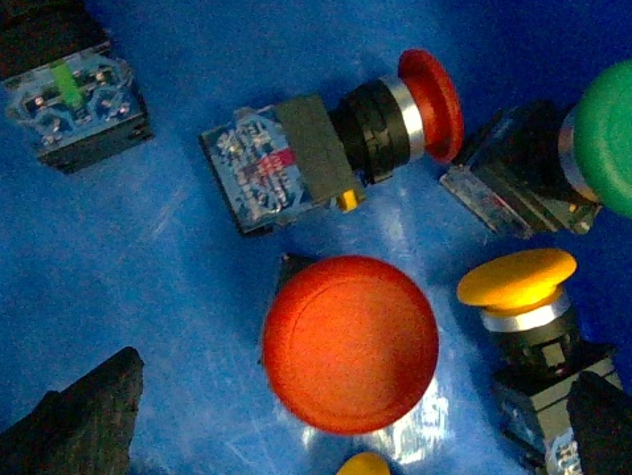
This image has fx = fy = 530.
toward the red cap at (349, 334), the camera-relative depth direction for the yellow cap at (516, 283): closer
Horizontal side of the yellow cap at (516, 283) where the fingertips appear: left
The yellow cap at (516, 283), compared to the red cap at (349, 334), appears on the right side in the image.
